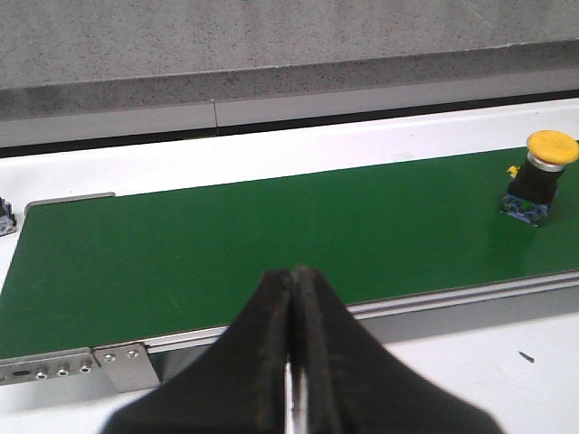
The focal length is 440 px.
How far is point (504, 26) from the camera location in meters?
0.588

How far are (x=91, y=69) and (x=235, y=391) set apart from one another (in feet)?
1.745

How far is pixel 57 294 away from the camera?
0.336 metres

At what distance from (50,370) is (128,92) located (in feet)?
1.049

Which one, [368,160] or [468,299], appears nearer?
[468,299]

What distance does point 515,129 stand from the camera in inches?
23.25

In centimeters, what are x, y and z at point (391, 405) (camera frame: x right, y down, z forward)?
(1.4, 2.9, 6.1)

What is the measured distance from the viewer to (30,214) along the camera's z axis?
1.292 ft

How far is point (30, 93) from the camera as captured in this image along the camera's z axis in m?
0.498

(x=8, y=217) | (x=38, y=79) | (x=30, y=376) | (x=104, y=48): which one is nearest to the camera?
(x=30, y=376)

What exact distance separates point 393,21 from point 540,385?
0.464 meters

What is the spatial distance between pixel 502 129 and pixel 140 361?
0.516m

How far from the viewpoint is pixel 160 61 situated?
52.8cm

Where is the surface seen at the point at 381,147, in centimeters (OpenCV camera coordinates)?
(11.6, -6.3, 56.4)

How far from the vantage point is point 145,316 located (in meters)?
0.323

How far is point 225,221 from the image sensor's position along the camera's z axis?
0.387 meters

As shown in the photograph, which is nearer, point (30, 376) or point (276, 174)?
point (30, 376)

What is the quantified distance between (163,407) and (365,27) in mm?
598

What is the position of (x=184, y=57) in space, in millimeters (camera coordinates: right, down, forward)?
(-127, -168, 535)

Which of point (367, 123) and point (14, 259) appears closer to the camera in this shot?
point (14, 259)

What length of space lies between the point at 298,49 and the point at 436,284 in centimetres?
34.0

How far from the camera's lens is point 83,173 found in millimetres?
534

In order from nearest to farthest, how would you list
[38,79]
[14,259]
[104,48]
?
[14,259], [38,79], [104,48]
